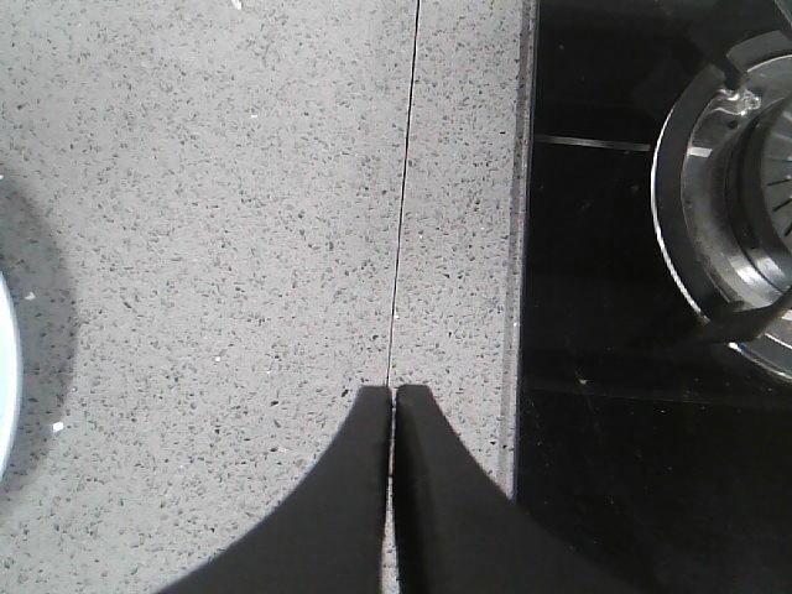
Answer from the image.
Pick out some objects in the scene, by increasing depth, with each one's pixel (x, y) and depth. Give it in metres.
- white plate: [10, 354]; 0.242 m
- black gas stove: [655, 434]; 0.274 m

